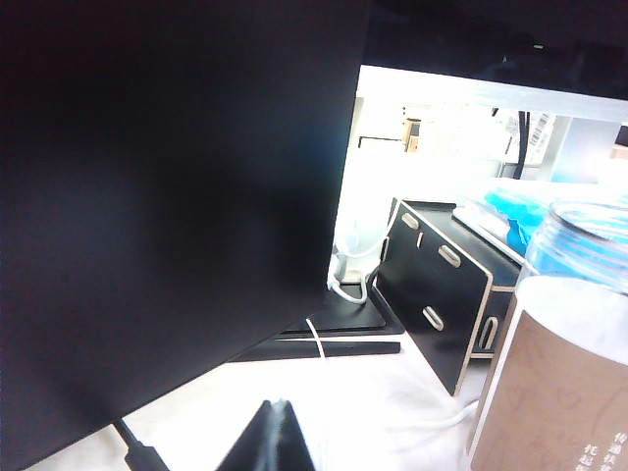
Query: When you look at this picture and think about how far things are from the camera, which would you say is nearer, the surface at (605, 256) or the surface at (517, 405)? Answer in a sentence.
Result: Of the surface at (605, 256) and the surface at (517, 405), the shallower in depth is the surface at (605, 256).
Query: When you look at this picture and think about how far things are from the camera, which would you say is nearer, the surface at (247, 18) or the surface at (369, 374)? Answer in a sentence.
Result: Of the surface at (247, 18) and the surface at (369, 374), the shallower in depth is the surface at (247, 18).
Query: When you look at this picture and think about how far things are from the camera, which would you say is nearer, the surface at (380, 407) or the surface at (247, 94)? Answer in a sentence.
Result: Of the surface at (380, 407) and the surface at (247, 94), the shallower in depth is the surface at (247, 94).
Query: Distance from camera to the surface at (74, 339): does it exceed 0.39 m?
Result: no
